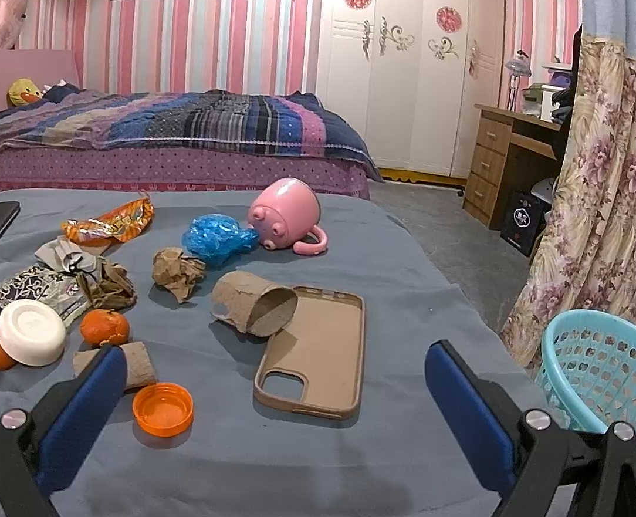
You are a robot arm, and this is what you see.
- Where along the depth axis is the cardboard tube at x=256, y=310, counting from the camera?
- about 270 mm
- Can you tell me which is farther away, the grey-blue tabletop at x=273, y=510 or the flattened cardboard scrap at x=138, y=366?
- the flattened cardboard scrap
- Using depth, how far is the orange bottle cap at x=163, y=408 from the flattened cardboard scrap at x=138, y=366?
- about 33 mm
